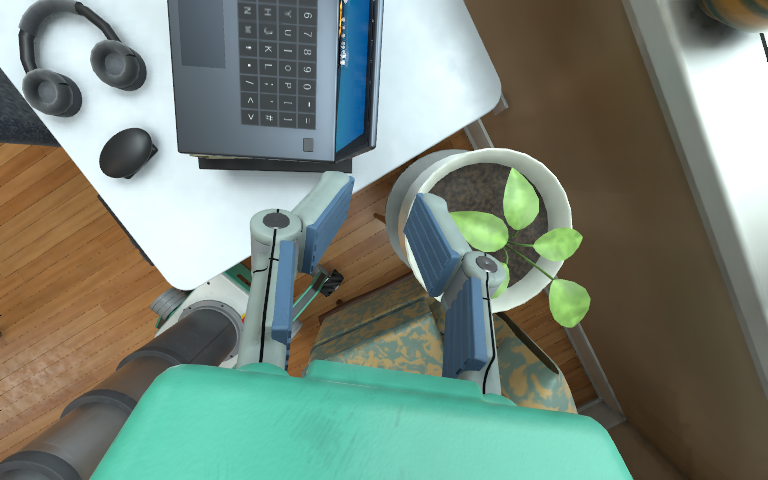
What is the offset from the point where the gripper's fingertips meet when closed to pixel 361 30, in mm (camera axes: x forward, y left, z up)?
(95, 15, 150)

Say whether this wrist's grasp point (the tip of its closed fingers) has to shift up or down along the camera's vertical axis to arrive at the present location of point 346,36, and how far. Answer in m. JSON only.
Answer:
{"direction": "up", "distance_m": 0.198}

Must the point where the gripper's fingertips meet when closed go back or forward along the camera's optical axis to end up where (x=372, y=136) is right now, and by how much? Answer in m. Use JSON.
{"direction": "forward", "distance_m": 0.073}

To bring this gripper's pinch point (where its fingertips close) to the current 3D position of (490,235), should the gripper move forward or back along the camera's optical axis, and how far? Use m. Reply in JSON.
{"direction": "forward", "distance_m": 0.157}

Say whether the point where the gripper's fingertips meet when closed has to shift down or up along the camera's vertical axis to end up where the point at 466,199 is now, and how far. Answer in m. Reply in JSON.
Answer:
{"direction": "up", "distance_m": 0.045}

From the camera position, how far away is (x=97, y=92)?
1.597 ft

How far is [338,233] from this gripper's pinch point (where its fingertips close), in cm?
110.0

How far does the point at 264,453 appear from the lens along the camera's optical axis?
1.34 inches

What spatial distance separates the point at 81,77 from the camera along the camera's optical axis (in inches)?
18.97

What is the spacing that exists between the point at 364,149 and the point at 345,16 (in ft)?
0.625

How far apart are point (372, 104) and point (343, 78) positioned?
0.152 metres

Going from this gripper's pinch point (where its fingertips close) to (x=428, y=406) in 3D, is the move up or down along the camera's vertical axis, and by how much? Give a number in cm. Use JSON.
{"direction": "down", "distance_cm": 3.5}

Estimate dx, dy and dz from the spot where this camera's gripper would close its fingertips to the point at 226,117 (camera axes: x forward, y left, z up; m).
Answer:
(0.262, 0.208, 0.153)

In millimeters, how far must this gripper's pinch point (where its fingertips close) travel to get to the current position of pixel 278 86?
348

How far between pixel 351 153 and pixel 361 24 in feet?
0.321

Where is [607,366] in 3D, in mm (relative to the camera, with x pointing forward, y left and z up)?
(1152, -884, -500)

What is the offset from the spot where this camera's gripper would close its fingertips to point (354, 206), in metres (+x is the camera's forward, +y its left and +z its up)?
(1.063, 0.119, 0.127)

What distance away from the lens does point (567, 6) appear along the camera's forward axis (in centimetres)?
48.6

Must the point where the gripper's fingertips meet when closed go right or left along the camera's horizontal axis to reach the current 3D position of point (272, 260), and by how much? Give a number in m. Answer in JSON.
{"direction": "left", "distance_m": 0.028}

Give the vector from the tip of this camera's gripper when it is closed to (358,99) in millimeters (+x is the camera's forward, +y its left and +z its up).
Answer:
(105, 19, 102)
